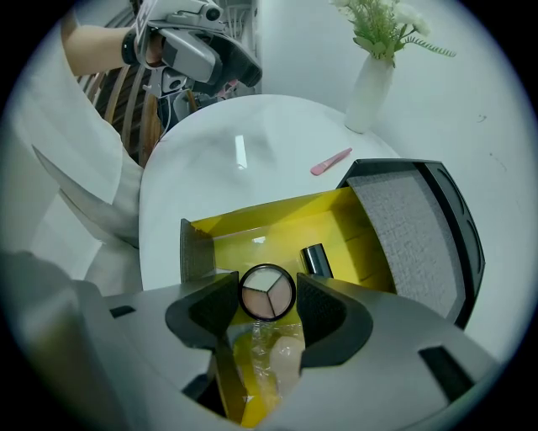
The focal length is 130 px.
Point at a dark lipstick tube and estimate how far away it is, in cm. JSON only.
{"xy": [314, 258], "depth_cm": 10.7}
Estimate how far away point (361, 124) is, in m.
0.219
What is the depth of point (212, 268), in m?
0.115
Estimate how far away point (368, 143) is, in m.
0.227
